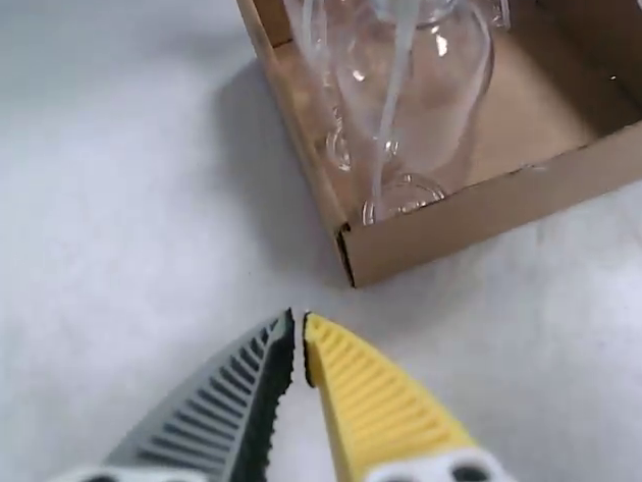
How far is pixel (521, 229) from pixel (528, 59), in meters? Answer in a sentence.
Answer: From pixel (521, 229) to pixel (528, 59) it is 0.109 m.
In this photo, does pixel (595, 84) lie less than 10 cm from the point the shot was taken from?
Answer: No
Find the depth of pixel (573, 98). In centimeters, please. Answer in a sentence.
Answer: Pixel (573, 98) has a depth from the camera of 23.0 cm.
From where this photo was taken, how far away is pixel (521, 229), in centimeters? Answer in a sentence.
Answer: Pixel (521, 229) lies at roughly 19.5 cm from the camera.
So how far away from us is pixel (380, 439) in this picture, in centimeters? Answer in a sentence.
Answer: The depth of pixel (380, 439) is 8.7 cm.
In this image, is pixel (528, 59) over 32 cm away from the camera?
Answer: No
